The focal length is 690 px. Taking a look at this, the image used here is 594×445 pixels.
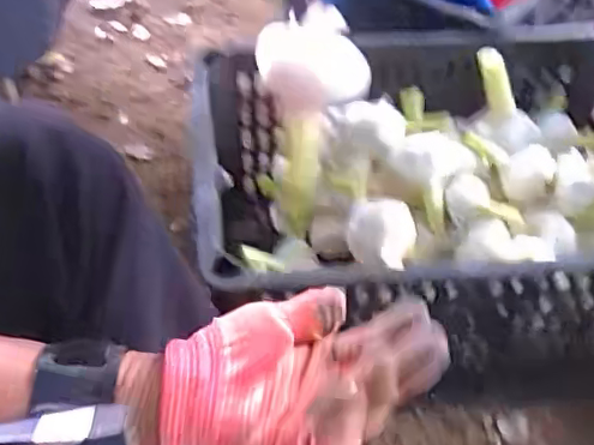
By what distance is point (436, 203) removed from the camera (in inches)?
25.54

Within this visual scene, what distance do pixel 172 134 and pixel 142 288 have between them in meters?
0.595

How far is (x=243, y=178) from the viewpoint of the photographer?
77.6 cm

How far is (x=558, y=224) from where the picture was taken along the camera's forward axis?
0.622 meters

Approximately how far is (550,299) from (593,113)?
0.275 metres

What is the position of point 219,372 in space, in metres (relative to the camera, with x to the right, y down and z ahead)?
(-0.036, 0.069, 0.316)

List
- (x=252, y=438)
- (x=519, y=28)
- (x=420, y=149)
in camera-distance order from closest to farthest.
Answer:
(x=252, y=438) < (x=420, y=149) < (x=519, y=28)

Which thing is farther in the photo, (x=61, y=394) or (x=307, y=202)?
(x=307, y=202)

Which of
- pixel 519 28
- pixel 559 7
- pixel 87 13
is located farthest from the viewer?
pixel 87 13

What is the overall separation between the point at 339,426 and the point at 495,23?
1.836ft

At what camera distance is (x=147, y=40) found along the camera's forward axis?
1104 mm

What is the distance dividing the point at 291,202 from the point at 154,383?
17.47 inches

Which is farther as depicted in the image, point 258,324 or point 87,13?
point 87,13

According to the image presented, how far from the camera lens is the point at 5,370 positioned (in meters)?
0.303

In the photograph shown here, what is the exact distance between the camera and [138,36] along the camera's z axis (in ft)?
3.651

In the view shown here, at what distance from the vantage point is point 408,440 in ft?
2.084

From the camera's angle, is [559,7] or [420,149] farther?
[559,7]

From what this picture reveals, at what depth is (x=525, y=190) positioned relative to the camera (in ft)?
2.104

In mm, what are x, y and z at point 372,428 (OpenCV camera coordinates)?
(32, 89, 292)

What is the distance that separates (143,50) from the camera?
1.086m

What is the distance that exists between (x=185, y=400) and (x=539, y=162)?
456 millimetres

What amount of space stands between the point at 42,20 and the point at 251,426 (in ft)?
2.188

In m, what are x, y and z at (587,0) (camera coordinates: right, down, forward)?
(0.391, -0.299, 0.933)
